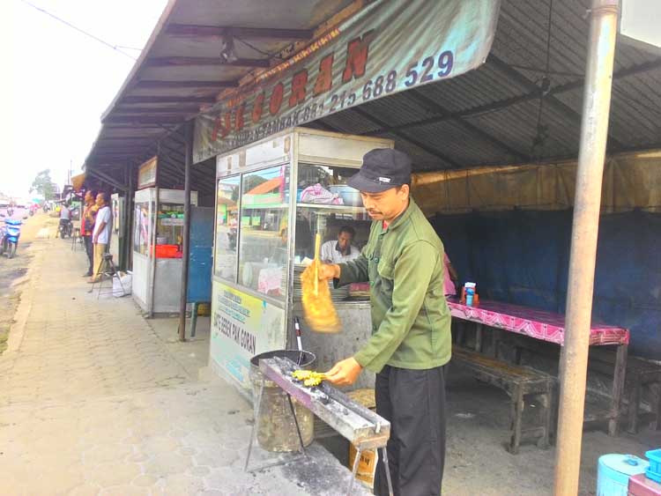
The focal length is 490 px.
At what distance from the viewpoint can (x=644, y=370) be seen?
4.30 meters

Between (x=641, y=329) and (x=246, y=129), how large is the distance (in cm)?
425

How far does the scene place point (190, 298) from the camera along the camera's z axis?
26.0ft

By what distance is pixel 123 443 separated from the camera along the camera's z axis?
12.3ft

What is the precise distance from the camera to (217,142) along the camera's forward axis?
6.00 meters

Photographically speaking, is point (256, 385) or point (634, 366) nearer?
point (256, 385)

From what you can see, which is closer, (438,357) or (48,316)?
(438,357)

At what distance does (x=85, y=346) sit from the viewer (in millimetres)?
6785

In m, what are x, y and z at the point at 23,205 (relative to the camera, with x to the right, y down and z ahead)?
(-43.32, -5.97, 69.69)

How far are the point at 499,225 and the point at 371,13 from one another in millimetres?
3816

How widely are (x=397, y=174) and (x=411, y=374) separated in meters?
0.95

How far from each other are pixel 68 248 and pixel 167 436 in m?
21.6

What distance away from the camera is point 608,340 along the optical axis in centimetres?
410

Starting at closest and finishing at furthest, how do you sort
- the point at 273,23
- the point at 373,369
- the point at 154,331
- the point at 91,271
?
the point at 373,369 < the point at 273,23 < the point at 154,331 < the point at 91,271

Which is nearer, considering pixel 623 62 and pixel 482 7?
pixel 482 7

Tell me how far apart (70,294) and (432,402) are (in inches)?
411

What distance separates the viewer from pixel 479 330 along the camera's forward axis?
236 inches

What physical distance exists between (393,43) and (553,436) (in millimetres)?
3398

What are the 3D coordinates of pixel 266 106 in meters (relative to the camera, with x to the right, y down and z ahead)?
(-0.60, -1.34, 4.68)

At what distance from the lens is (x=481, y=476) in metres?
3.54

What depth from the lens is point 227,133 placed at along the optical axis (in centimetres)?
566

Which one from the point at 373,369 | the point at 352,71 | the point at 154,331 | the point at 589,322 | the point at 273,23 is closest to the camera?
the point at 589,322

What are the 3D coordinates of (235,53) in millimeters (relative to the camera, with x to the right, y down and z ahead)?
(-803, -1651, 4188)
